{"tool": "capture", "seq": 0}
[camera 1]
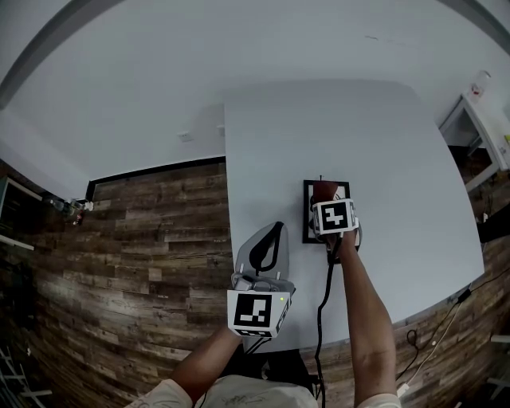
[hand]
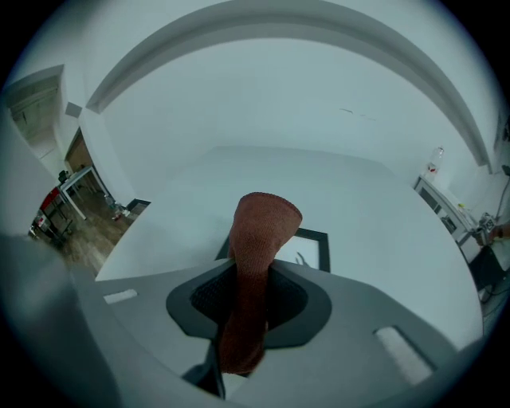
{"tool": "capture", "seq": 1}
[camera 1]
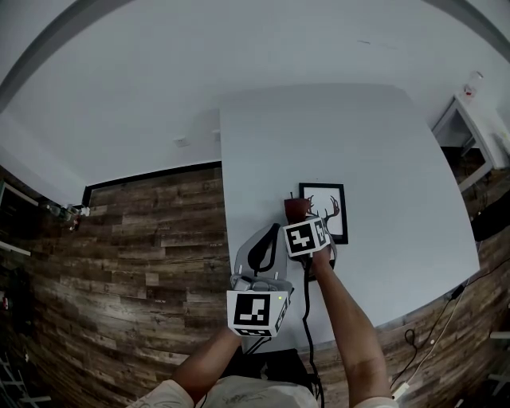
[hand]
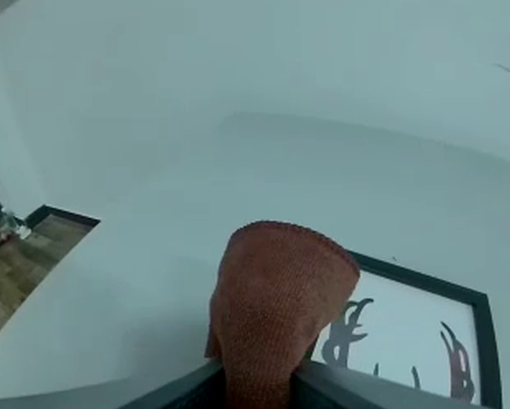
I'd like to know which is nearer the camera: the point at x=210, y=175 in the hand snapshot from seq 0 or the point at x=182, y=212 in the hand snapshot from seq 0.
The point at x=182, y=212 in the hand snapshot from seq 0.
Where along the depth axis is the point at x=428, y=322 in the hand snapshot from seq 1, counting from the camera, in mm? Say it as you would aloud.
One hundred fifty-eight millimetres.
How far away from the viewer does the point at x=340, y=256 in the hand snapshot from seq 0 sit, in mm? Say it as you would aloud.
One hundred sixty millimetres.
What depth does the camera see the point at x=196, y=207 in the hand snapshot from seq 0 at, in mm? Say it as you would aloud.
Two hundred fifty-five millimetres.
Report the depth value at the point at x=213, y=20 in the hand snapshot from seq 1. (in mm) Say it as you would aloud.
Six hundred twenty-five millimetres.
